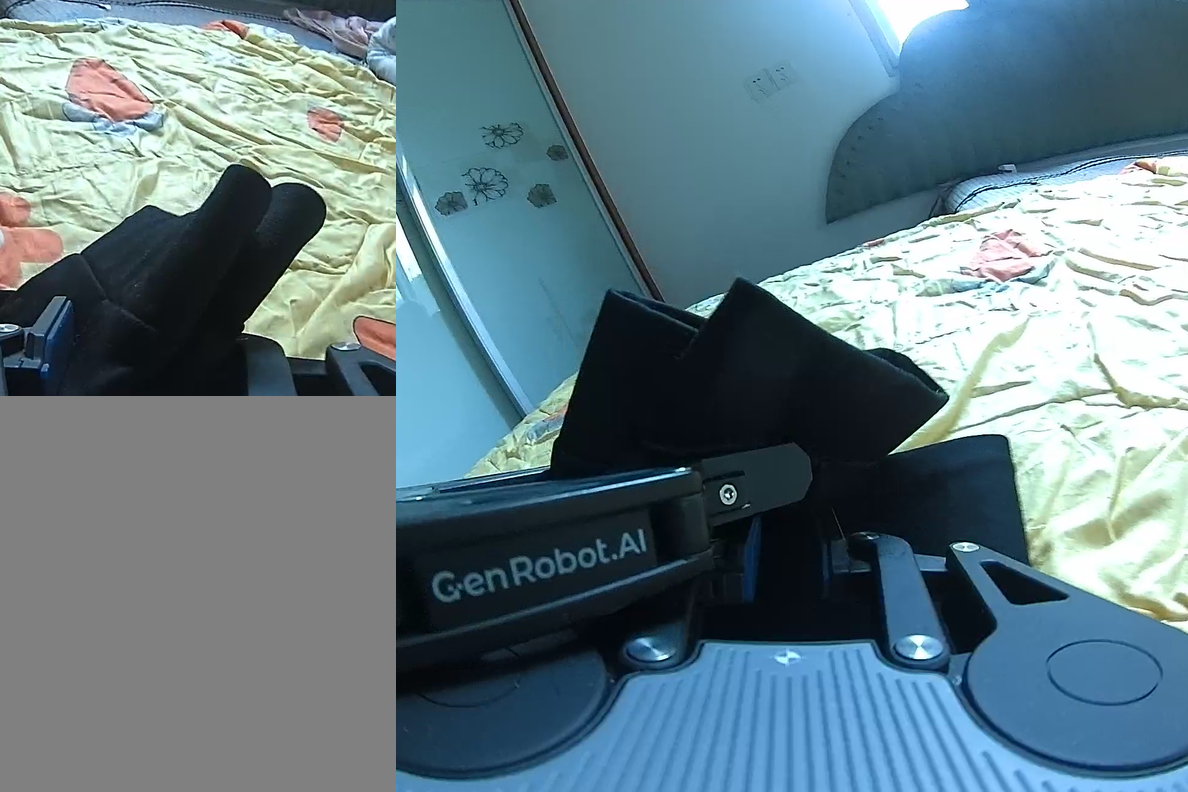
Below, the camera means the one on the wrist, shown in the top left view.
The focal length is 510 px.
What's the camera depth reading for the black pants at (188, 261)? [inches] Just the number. 3.8
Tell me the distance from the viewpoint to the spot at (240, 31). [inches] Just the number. 36.1
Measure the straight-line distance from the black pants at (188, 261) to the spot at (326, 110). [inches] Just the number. 22.2
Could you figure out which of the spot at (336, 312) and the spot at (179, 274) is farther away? spot at (336, 312)
